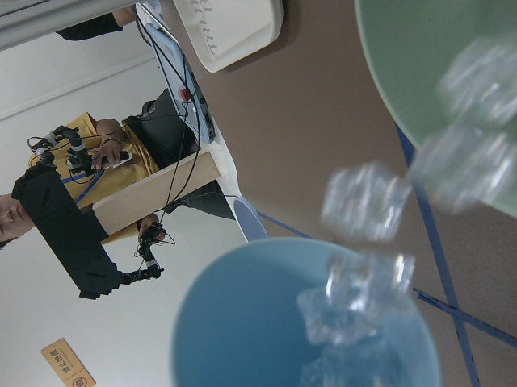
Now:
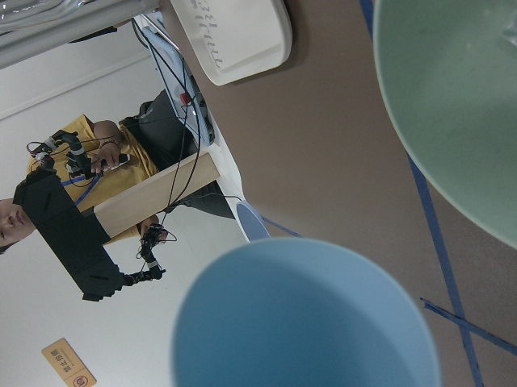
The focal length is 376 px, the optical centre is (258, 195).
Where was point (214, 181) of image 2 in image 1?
[214, 180]
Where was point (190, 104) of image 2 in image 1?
[190, 100]
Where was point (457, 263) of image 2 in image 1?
[450, 247]
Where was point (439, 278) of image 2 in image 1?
[431, 265]
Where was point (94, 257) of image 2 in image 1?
[92, 254]
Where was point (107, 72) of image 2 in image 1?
[112, 73]
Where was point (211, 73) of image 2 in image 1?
[206, 60]
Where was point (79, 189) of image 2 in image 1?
[80, 186]
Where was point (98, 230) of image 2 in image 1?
[96, 227]
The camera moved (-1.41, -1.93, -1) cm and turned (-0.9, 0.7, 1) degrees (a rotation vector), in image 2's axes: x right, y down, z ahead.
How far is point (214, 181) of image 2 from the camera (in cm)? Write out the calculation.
Same point in image 1: (214, 180)
Lens distortion: small
Corrected for the turn = (214, 180) rotated by (0.9, -0.7, -1) degrees = (209, 175)
Disparity in y = 175 − 181 = -6 px, too small to triangulate
Estimated depth ≈ 144.3 cm
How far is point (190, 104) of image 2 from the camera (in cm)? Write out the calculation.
Same point in image 1: (190, 100)
Lens distortion: small
Corrected for the turn = (190, 100) rotated by (0.9, -0.7, -1) degrees = (183, 95)
Disparity in y = 95 − 104 = -9 px, too small to triangulate
Estimated depth ≈ 94.6 cm
